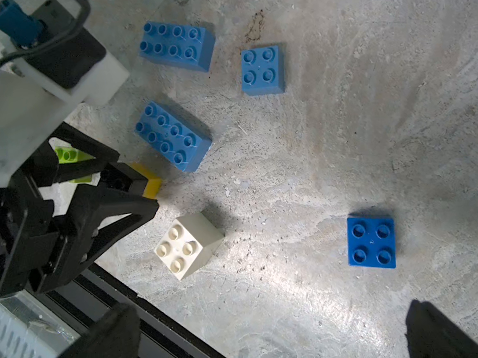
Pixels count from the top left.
Q: A scanner reads this picture one horizontal line at a time, beginning with the top line. Which of the long blue brick @ (172,136) or the square blue brick @ (263,79) does it reach first?
A: the square blue brick
Q: Suppose the square blue brick @ (263,79) and the long blue brick @ (172,136) trade spots. Would the square blue brick @ (263,79) then be the one farther left in the image?
A: yes
Q: Sweeping a vertical line from the image's left edge toward its right, would it reach the square blue brick @ (263,79) before the long blue brick @ (172,136)?
A: no
